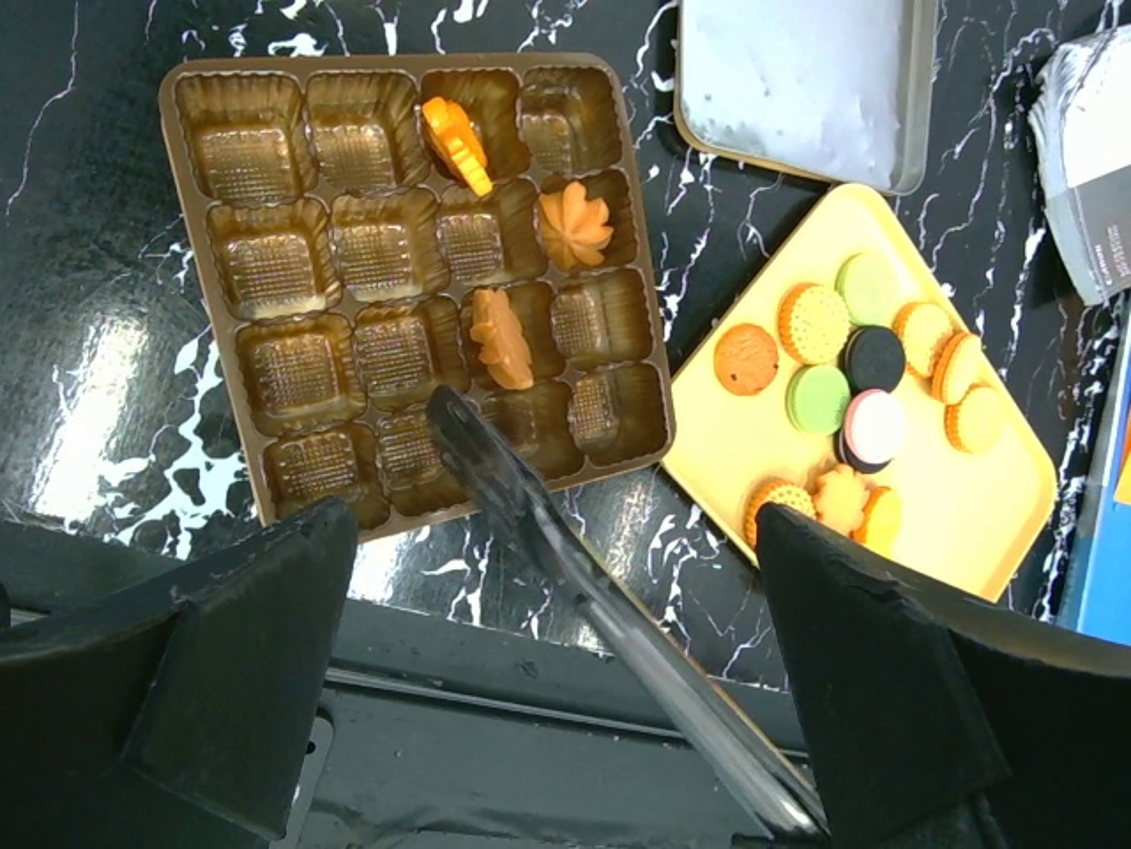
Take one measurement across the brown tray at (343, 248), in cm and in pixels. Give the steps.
Actual span ≈ 17.8 cm
Edge pixels: (211, 316), (642, 216)
Apparent span = sqrt((642 - 211)^2 + (316 - 216)^2) = 442 px
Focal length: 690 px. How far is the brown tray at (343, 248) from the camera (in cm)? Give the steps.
Depth = focal length * actual span / apparent span = 690 * 17.8 / 442 = 27.8 cm
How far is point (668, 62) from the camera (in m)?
0.370
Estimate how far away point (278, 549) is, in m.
0.110
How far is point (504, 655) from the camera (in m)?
0.374
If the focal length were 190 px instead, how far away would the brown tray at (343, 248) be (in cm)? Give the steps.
Depth = focal length * actual span / apparent span = 190 * 17.8 / 442 = 7.7 cm
